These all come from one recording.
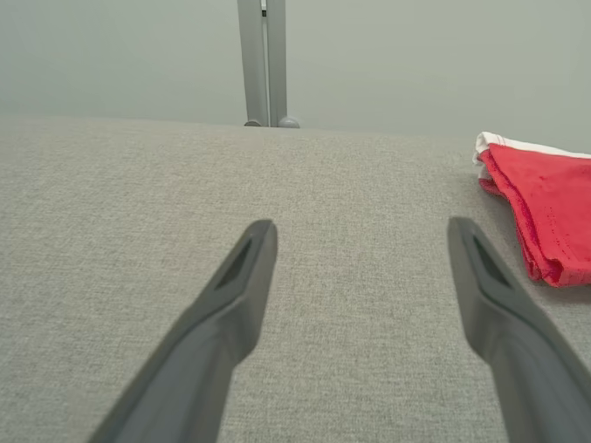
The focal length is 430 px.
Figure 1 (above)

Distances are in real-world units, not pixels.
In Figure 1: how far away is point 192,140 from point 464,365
31.5cm.

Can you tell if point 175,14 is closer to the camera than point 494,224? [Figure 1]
No.

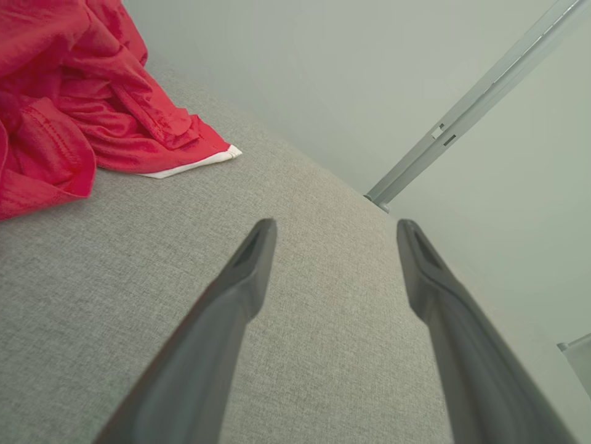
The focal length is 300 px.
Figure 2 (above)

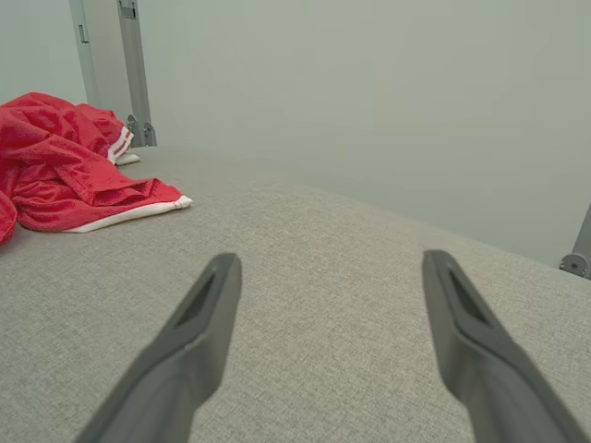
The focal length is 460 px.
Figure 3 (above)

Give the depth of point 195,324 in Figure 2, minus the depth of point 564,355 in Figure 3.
-21.1cm.

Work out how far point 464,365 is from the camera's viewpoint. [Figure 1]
21.2cm.

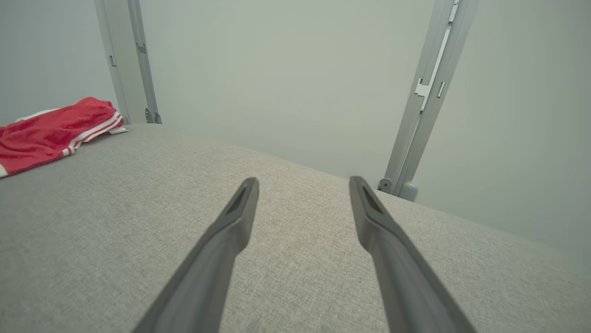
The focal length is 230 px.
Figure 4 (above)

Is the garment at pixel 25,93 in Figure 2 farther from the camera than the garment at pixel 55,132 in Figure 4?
No.

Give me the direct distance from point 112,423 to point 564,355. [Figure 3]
29.4cm.

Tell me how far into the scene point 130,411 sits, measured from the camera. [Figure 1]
6.7cm.

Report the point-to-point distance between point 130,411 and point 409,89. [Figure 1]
74.4cm.

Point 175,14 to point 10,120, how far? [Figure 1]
33.9cm.

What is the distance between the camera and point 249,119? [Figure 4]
77.5cm.

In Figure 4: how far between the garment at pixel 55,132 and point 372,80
62.6cm.

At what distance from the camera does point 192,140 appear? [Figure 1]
42.1cm.

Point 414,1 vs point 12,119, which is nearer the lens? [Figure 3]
Point 12,119.

